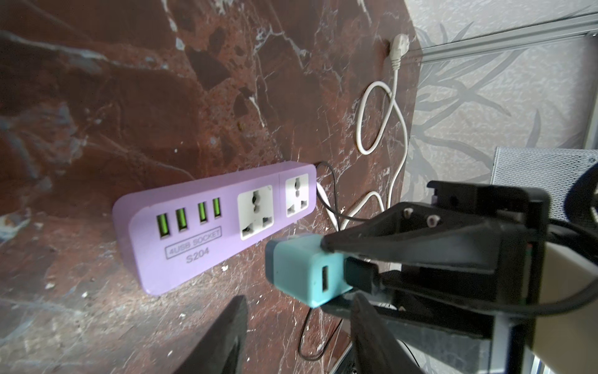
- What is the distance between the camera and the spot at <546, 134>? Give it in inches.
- Around 20.7 inches
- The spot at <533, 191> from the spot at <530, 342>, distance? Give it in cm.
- Around 6.8 centimetres
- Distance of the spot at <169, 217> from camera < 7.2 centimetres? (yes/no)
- No
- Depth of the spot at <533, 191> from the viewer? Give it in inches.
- Around 3.9 inches
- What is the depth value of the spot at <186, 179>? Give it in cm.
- Around 14.7 centimetres
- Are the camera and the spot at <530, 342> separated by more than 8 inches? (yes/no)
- No
